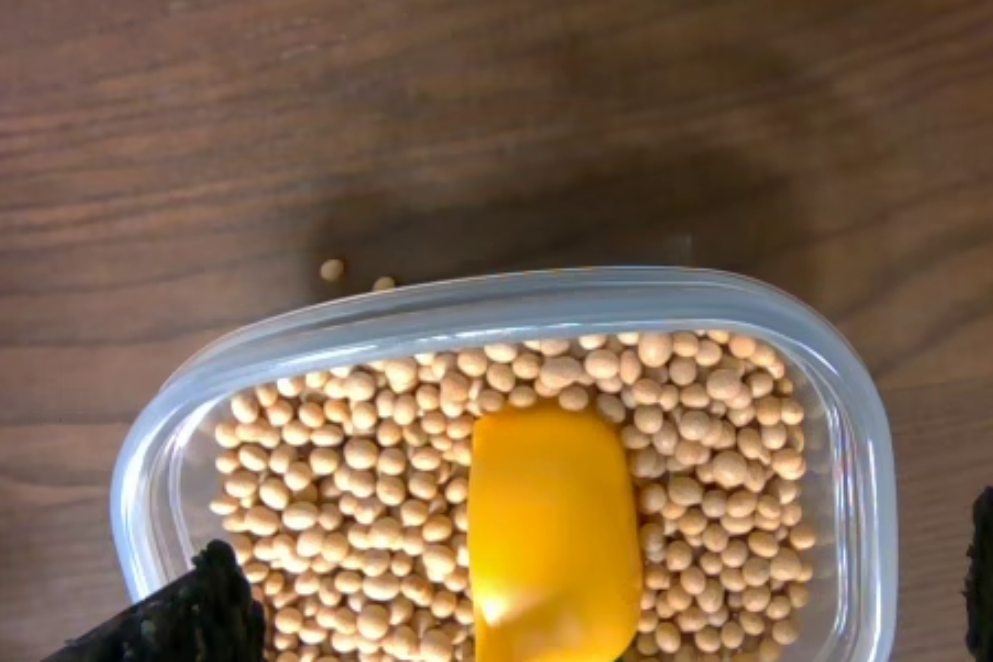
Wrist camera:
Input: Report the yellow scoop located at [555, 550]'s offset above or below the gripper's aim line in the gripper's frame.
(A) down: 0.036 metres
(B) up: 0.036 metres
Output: (A) down: 0.036 metres
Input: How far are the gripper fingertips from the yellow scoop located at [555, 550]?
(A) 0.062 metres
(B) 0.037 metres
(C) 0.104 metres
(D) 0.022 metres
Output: (A) 0.062 metres
